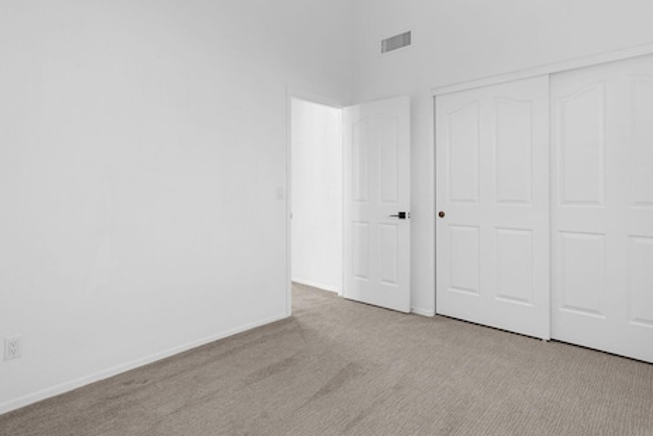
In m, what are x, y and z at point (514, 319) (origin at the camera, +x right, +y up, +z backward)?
(1.57, -0.84, -3.34)

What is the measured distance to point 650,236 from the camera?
8.76ft

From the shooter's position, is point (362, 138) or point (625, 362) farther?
point (362, 138)

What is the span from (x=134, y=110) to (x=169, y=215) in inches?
31.1

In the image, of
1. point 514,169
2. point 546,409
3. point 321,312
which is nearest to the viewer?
point 546,409

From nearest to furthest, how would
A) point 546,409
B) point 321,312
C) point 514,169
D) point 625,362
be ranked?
point 546,409 < point 625,362 < point 514,169 < point 321,312

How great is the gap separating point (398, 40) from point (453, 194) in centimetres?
167

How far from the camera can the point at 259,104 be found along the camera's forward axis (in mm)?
3536

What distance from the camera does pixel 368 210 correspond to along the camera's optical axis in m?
4.19

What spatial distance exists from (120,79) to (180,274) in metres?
1.47

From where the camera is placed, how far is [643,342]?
2741 millimetres

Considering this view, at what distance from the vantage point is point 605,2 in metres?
2.67

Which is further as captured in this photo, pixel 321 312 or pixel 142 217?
pixel 321 312

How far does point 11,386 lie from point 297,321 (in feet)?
6.75

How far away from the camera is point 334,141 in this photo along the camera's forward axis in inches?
186

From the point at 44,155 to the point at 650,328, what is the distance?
4.06 metres

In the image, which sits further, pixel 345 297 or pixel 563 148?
pixel 345 297

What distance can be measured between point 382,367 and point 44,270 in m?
2.19

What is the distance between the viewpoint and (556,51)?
116 inches

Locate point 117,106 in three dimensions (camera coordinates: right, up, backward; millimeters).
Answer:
(-1414, 764, -2700)

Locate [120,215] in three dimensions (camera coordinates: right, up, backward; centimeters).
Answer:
(-140, 2, -276)

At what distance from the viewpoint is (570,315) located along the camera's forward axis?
10.1ft

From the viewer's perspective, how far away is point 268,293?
12.2ft
